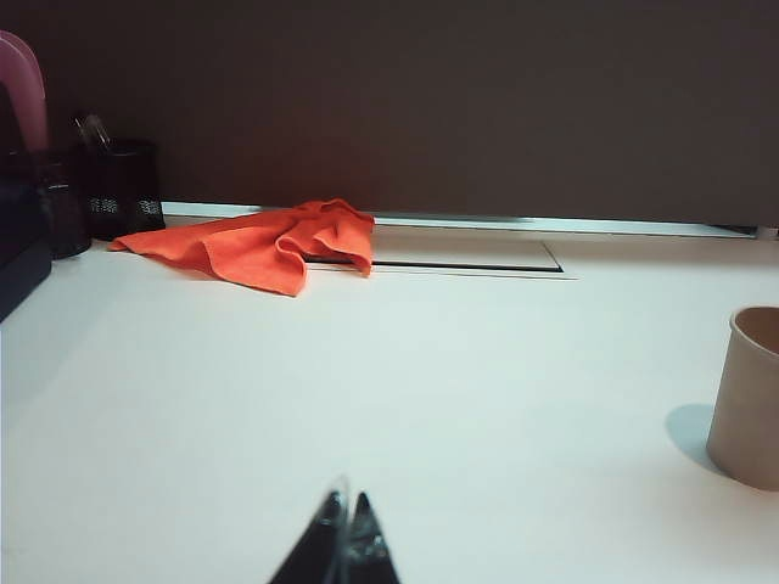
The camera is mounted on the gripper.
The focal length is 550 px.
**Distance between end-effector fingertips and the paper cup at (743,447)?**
Distance is 31.6cm.

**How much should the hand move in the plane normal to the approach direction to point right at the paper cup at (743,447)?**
Go 20.8cm to the right and 15.7cm down.

